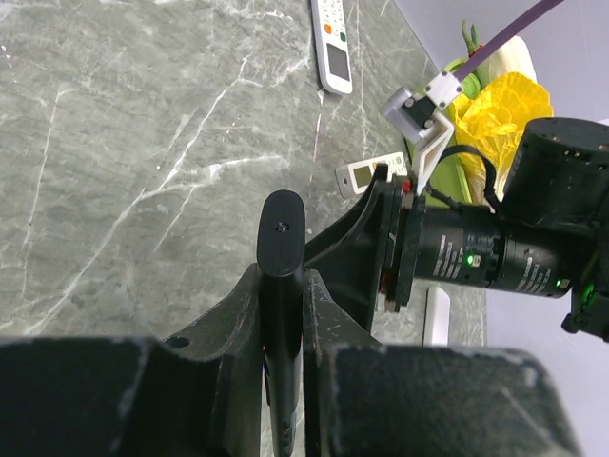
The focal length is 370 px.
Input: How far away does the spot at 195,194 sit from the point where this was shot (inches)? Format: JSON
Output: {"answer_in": 11.0}
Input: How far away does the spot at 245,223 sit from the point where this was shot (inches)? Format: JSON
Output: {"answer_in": 12.3}
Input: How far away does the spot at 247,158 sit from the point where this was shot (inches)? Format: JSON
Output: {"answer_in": 12.8}
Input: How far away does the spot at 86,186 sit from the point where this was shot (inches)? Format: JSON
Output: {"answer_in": 8.8}
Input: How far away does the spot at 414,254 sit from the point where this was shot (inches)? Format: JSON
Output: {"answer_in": 9.6}
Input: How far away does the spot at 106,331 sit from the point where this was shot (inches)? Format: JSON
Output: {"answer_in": 8.7}
